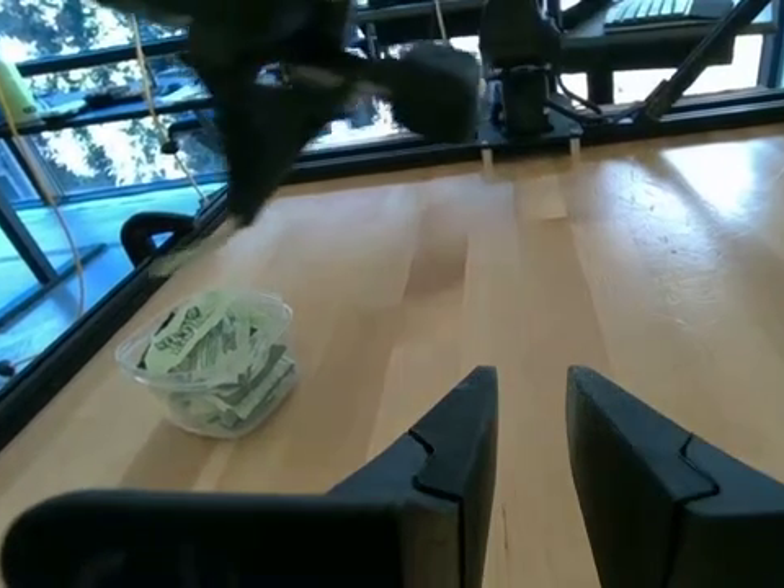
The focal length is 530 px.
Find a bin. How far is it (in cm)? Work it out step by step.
Position in the image: (213, 360)
Opposite edges: (167, 406), (281, 299)
Size in pixels = √((281 − 167)² + (406 − 299)²) = 156 px
True size ≈ 8.6 cm
Distance from the camera = focal length × true size ÷ size in pixels = 530 × 8.6 ÷ 156 = 29.2 cm
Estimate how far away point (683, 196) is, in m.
0.50
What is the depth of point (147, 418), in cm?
33.2
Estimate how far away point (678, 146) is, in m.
0.62
